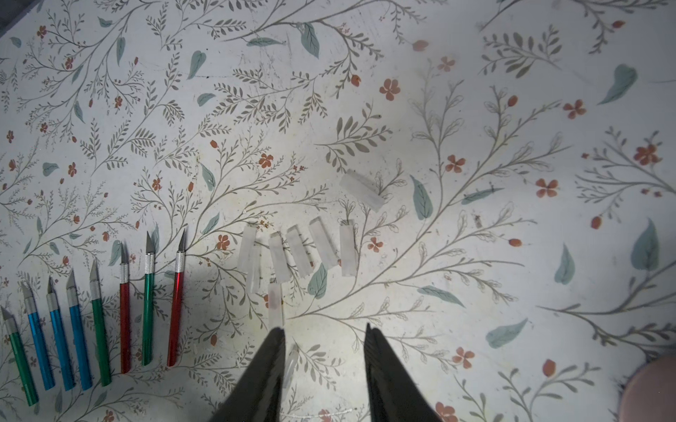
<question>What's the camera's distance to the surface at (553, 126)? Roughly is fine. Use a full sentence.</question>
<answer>In this image, the depth of the surface at (553, 126) is roughly 7 inches.</answer>
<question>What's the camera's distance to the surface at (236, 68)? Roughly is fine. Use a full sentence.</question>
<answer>In this image, the depth of the surface at (236, 68) is roughly 10 inches.</answer>
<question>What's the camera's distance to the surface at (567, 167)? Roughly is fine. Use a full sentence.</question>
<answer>In this image, the depth of the surface at (567, 167) is roughly 7 inches.</answer>
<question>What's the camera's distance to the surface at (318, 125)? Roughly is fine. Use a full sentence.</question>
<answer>In this image, the depth of the surface at (318, 125) is roughly 9 inches.</answer>
